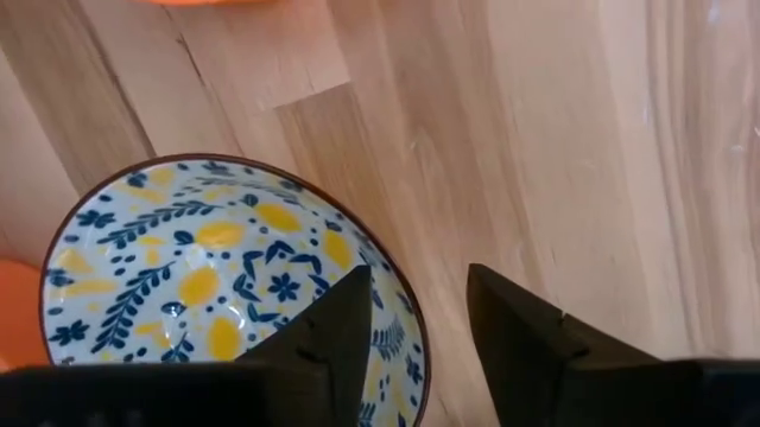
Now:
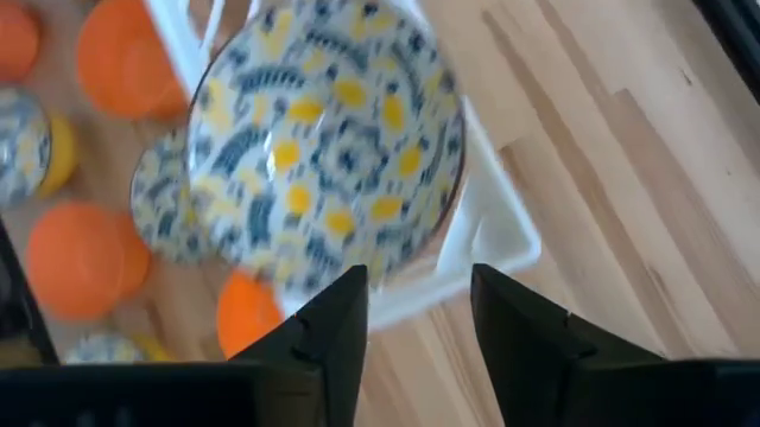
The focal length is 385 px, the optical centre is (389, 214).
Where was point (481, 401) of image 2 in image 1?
[694, 146]
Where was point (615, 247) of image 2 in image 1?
out of view
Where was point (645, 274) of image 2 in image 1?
out of view
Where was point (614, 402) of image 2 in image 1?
on the gripper
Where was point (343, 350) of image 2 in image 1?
on the gripper
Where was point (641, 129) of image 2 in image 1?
out of view
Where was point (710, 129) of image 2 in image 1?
out of view
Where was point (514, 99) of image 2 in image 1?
out of view
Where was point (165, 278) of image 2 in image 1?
out of view
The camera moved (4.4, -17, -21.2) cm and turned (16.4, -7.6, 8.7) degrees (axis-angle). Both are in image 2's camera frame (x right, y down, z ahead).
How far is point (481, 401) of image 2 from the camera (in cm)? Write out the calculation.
Same point in image 1: (694, 146)
Lens distortion: small
Corrected for the turn = (694, 146) rotated by (-16.4, 7.6, -8.7) degrees = (769, 202)
Disparity in x = 769 - 481 = 288 px
Pixels from centre = 769 - 389 = 380 px
Depth = (focal length * move right - pixels from centre * move ahead) / disparity = (385 * 4.4 - 380 * (-21.2)) / 288 = (1694 - (-8056)) / 288 = 9750 / 288 = 33.9 cm
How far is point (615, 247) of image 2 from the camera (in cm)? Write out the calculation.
Same point in image 1: out of view, so can't triangulate
Estimated depth: about 31.4 cm
